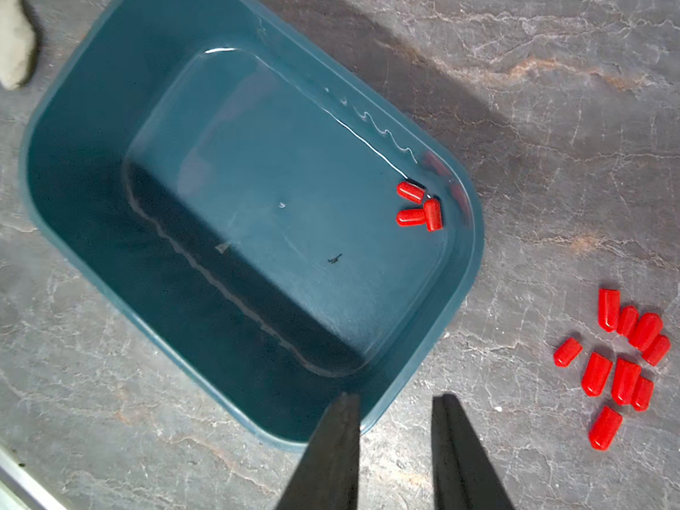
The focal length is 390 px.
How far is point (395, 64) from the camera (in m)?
0.268
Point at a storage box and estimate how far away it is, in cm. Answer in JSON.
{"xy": [86, 138], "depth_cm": 24.6}
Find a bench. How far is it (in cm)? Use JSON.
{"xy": [630, 18], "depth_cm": 25.6}
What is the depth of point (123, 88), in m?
0.250
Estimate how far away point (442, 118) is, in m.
0.263
